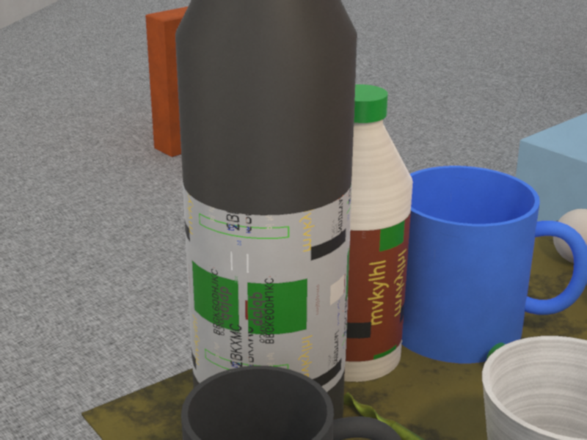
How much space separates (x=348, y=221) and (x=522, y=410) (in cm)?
13.9

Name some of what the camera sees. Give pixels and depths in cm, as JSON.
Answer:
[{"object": "mug", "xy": [475, 262], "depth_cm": 57.3}]

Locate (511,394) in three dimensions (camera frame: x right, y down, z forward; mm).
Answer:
(115, 92, 494)

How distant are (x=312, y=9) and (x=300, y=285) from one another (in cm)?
13.7

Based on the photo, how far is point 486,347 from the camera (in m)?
0.603

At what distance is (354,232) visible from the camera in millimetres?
541

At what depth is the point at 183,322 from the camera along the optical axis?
2.212m

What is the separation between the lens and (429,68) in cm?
400.0

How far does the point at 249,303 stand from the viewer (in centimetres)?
47.2

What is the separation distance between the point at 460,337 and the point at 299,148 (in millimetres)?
221

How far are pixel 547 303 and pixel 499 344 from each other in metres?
0.050

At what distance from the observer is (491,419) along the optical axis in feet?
1.487

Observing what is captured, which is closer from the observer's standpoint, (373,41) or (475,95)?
(475,95)

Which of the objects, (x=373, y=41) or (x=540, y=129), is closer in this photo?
(x=540, y=129)

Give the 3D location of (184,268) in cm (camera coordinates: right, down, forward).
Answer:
(-28.5, 12.7, 244.1)

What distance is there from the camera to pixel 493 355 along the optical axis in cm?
47.9

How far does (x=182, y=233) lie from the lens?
2.619 m
